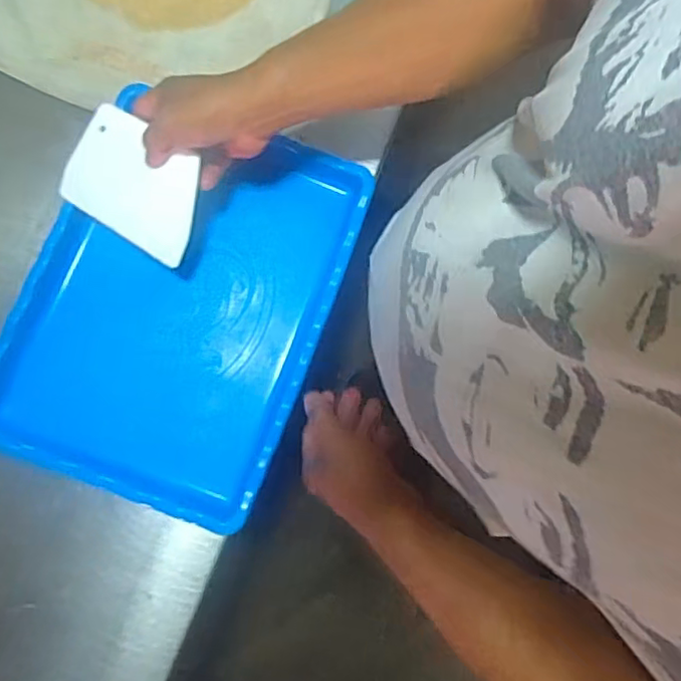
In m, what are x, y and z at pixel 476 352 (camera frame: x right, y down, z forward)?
(0.070, 0.003, 0.320)

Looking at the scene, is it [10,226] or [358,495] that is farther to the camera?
[10,226]

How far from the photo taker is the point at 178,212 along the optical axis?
1.758 feet

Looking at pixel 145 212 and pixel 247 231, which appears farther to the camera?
pixel 247 231

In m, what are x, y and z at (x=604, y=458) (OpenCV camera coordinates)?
(0.099, 0.042, 0.239)

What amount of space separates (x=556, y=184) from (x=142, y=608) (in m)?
0.541

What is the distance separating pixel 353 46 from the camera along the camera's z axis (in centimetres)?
42.4

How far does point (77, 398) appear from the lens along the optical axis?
1.910 feet

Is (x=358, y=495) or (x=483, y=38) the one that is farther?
(x=358, y=495)

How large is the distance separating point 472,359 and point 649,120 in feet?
0.490

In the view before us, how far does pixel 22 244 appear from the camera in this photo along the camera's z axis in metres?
0.627

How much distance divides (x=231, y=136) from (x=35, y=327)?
276mm

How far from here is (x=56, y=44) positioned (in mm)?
624

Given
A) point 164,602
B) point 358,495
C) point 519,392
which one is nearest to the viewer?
point 519,392

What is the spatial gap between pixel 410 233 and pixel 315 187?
249 mm

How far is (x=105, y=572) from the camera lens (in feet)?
1.970

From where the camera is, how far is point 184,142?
0.488 metres

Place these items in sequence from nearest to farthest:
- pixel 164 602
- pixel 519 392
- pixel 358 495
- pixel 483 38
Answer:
pixel 519 392 → pixel 483 38 → pixel 358 495 → pixel 164 602

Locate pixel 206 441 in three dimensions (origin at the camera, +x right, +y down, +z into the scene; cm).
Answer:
(-13.2, 9.3, 60.1)

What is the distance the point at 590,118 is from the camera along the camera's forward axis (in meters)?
0.234

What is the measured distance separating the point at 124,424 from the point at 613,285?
478 mm

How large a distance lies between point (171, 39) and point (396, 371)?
0.482 m

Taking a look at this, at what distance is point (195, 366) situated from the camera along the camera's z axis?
61.2 centimetres
